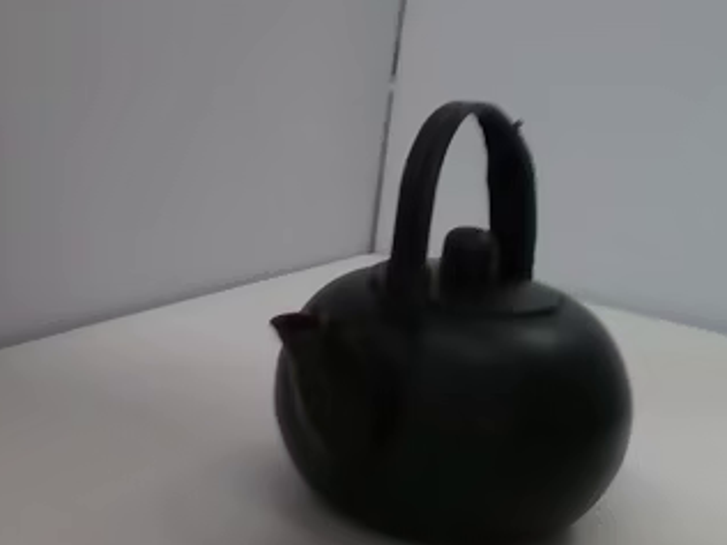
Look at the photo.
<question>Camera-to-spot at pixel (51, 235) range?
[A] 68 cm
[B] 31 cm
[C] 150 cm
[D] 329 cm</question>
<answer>A</answer>
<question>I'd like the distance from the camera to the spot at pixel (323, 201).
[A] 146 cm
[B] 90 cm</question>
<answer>B</answer>
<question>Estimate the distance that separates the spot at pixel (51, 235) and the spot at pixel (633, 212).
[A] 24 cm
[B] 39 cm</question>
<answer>B</answer>
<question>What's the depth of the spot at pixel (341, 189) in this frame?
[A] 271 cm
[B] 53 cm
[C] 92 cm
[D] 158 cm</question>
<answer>C</answer>
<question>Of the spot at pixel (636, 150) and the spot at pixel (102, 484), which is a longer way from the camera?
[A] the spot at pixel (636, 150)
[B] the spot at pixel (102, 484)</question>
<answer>A</answer>
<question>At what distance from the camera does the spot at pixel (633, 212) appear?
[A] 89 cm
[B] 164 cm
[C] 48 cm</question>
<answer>A</answer>
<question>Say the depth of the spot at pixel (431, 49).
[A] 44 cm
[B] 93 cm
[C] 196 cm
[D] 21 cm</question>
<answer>B</answer>
